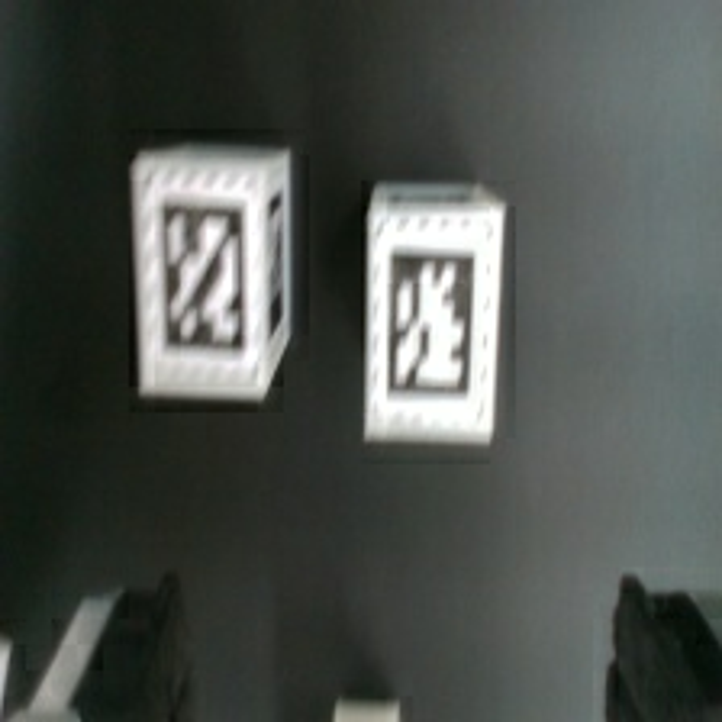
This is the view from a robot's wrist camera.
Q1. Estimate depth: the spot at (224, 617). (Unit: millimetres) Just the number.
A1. 167

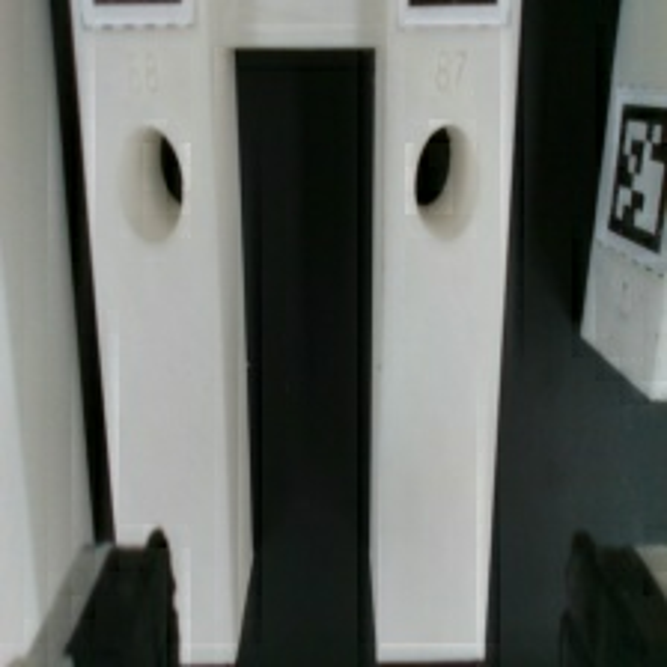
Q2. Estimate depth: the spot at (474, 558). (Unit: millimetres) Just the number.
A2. 125

